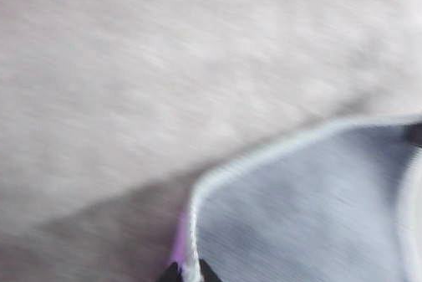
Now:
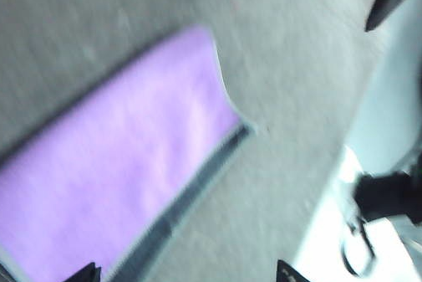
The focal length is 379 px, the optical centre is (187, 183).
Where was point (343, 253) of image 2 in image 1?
out of view
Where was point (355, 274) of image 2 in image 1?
out of view
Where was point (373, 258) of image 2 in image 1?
out of view
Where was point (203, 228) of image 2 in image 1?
out of view
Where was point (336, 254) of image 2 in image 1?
out of view
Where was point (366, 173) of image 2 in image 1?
out of view
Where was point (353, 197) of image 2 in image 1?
out of view
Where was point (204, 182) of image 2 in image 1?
out of view
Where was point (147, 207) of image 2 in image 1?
out of view
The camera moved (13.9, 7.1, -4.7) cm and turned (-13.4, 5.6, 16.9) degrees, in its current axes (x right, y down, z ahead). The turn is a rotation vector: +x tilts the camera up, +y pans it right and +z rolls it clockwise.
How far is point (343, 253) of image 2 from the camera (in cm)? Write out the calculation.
In image 1: out of view, so can't triangulate
Estimated depth: about 51.3 cm
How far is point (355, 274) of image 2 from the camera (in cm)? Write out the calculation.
In image 1: out of view, so can't triangulate
Estimated depth: about 52.4 cm
